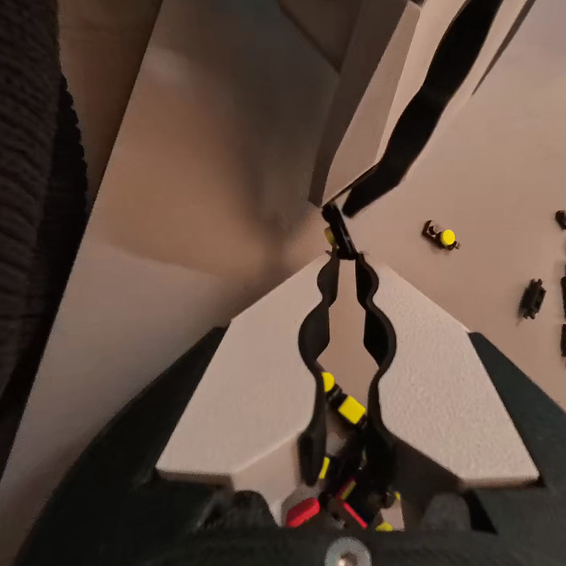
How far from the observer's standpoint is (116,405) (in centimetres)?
14.6

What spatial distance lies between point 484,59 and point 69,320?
16.6cm

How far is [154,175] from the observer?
0.503ft

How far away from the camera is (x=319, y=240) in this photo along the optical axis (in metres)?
0.175

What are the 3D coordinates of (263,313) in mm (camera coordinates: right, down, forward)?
(-3, 8, 102)

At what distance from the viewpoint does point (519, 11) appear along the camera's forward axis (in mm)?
130

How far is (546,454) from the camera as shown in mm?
59

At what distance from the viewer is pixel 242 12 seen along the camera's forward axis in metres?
0.168

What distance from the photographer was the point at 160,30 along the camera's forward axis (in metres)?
0.156

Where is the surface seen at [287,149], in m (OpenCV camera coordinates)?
(0.004, -0.057, 0.172)

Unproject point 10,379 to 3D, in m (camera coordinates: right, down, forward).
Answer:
(-0.079, 0.029, 0.135)

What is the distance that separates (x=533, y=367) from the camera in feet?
0.737

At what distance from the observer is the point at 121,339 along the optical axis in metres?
0.147
